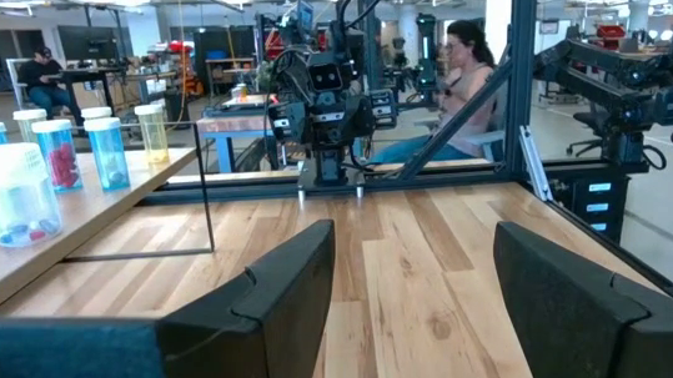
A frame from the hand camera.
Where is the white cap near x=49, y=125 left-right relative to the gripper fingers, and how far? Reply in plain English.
To line the gripper up with the white cap near x=49, y=125, it needs to move 30.3 cm left.
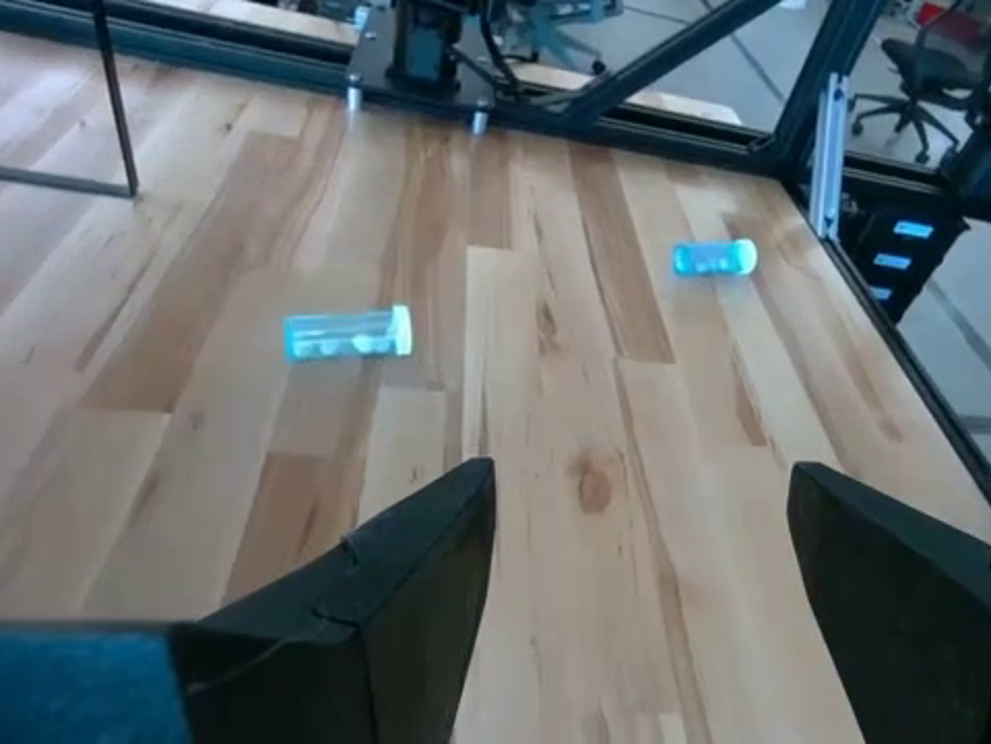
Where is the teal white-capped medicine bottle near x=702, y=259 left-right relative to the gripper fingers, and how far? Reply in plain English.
To line the gripper up with the teal white-capped medicine bottle near x=702, y=259, it needs to move 6.9 cm right.
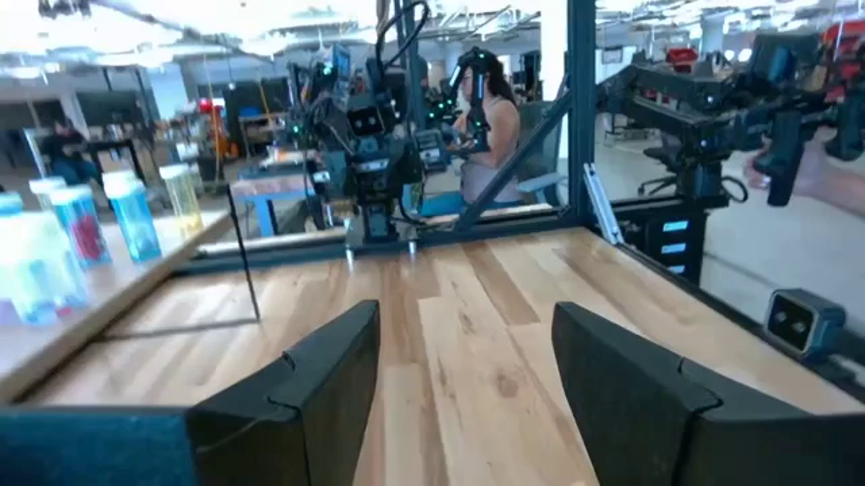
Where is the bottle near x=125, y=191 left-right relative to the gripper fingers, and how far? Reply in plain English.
To line the gripper up with the bottle near x=125, y=191, it needs to move 25.8 cm left.
